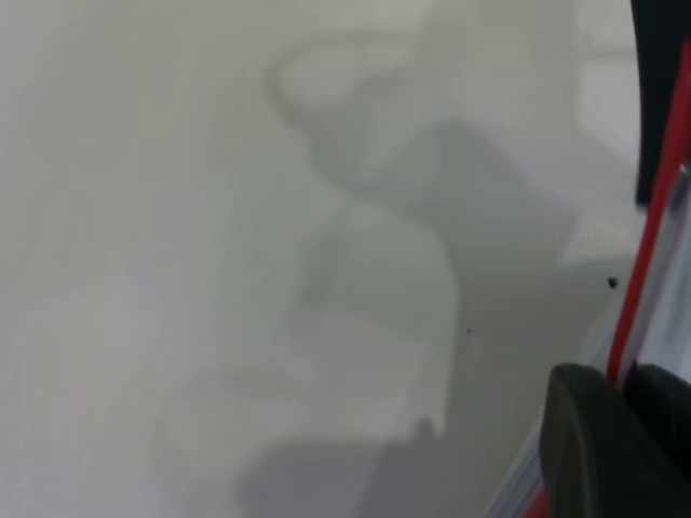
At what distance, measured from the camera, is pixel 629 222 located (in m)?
0.259

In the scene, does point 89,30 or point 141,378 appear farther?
point 89,30

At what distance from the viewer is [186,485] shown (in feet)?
0.771

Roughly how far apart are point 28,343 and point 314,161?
0.129 meters

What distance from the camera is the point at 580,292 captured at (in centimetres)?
25.2

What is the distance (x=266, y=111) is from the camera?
0.275 m

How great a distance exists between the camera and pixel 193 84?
0.918ft

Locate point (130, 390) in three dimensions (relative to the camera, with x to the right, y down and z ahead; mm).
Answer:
(-82, 45, 244)

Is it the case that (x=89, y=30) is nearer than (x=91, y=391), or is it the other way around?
(x=91, y=391)

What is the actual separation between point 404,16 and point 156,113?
11.3 cm

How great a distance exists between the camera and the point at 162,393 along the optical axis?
24.4 centimetres

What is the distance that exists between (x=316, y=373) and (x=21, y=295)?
0.118m

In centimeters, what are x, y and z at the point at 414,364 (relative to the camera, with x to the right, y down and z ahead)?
(2.3, 3.6, 24.5)

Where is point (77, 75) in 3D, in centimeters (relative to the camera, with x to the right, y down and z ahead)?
(-11.7, -8.1, 28.3)

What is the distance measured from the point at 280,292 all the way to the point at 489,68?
0.423 ft

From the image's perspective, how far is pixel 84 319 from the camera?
0.829ft

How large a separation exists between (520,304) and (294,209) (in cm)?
9.5

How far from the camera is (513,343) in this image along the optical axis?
0.809ft

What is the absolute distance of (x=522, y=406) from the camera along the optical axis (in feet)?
0.788

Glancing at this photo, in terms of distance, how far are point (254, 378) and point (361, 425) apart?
0.043 m
